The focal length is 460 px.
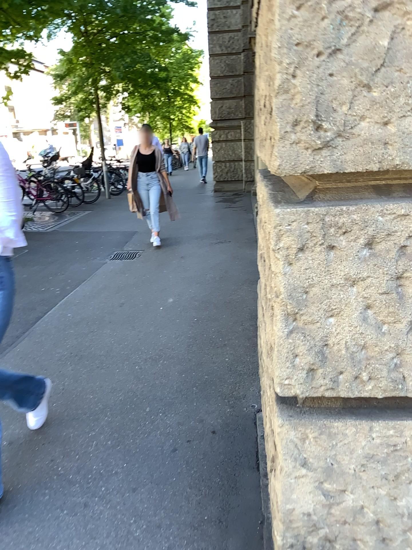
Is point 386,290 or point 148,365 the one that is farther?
point 148,365

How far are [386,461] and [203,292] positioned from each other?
330 centimetres

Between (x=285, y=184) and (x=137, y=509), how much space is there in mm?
1420

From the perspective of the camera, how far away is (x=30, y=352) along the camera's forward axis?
3.25m

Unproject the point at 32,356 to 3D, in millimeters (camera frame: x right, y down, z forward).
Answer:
(-1206, 574, 3176)

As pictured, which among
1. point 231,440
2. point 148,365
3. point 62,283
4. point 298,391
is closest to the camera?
point 298,391

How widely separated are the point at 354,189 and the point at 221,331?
253cm

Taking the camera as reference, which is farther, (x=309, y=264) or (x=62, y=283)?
(x=62, y=283)

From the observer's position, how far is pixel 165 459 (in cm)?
209

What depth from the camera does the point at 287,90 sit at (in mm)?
877

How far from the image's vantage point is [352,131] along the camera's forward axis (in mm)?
894

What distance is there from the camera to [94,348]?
3.28 metres

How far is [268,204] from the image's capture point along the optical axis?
1129 mm

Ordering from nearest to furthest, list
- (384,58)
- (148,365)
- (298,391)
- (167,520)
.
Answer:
(384,58) < (298,391) < (167,520) < (148,365)

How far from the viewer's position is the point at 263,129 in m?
1.23

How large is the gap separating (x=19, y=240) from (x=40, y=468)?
3.51ft

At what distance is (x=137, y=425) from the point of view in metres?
2.35

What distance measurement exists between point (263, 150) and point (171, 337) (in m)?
2.35

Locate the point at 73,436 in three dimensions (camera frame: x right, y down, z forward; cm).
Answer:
(-66, 81, 228)

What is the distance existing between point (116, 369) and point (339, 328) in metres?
2.18

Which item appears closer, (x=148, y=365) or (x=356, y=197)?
(x=356, y=197)

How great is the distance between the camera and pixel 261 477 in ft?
6.42

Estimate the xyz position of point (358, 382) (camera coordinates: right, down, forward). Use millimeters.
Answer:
(341, 245, 1035)
